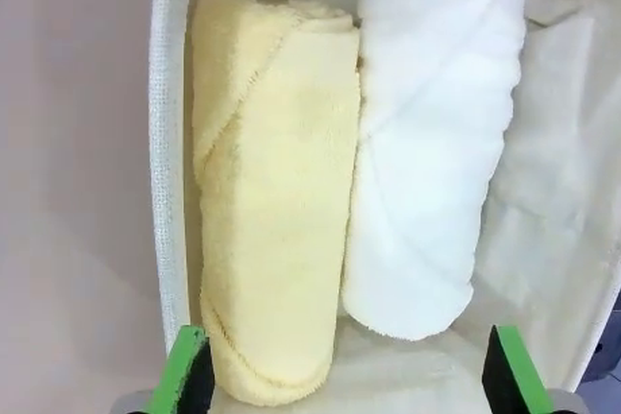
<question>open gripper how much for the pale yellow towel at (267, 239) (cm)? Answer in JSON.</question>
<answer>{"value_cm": 7.2}</answer>
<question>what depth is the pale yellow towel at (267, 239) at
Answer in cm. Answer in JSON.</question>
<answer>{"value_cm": 22.3}</answer>
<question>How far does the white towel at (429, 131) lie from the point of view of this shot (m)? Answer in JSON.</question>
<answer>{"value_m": 0.213}</answer>
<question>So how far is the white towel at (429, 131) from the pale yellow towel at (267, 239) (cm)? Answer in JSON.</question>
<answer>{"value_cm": 8.8}</answer>
